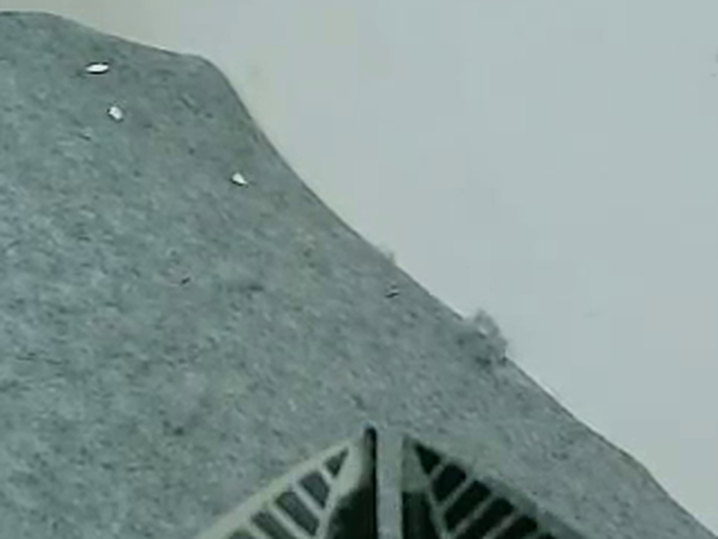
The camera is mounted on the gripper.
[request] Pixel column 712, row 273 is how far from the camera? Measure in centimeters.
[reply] 52.1 centimeters, roughly.
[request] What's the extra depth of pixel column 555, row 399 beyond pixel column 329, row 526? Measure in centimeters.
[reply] Just about 45.9 centimeters.
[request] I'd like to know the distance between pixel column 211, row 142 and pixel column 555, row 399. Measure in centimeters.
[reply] It comes to 24.3 centimeters.
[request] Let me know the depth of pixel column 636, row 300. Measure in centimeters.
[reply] Somewhere near 54.6 centimeters.
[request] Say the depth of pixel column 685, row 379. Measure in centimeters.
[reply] Somewhere near 53.7 centimeters.
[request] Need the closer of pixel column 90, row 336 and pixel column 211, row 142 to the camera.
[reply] pixel column 90, row 336
